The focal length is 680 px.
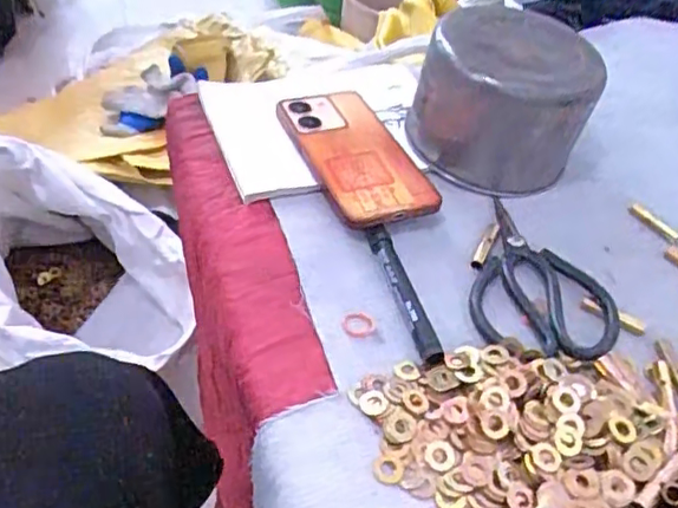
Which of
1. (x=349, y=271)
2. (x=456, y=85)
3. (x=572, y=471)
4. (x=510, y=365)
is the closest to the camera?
(x=572, y=471)

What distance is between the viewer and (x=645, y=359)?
0.44 m

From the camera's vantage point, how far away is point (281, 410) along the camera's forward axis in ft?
1.26

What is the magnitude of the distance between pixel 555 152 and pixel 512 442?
23.8 cm

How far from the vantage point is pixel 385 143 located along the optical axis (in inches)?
20.34

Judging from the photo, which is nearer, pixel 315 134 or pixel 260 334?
pixel 260 334

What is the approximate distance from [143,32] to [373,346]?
0.96 meters

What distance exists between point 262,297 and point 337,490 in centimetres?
13.4

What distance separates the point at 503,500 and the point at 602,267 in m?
0.20

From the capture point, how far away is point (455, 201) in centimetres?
51.1

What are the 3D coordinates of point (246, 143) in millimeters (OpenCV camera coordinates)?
(-85, -101, 621)

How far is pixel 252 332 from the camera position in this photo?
418 millimetres

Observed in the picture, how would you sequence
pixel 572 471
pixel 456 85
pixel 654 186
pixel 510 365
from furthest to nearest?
pixel 654 186
pixel 456 85
pixel 510 365
pixel 572 471

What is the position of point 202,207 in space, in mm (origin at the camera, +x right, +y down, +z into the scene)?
(-97, -33, 485)

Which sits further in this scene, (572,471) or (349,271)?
(349,271)

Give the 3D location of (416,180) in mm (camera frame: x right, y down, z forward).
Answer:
(56, -54, 492)

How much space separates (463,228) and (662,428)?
187 mm

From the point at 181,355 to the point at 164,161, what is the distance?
32.2 cm

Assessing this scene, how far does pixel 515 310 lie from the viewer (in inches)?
17.80

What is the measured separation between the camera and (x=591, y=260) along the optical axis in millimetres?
489

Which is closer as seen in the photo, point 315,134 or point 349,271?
point 349,271

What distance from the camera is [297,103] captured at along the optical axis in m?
0.55

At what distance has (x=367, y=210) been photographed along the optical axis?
475mm
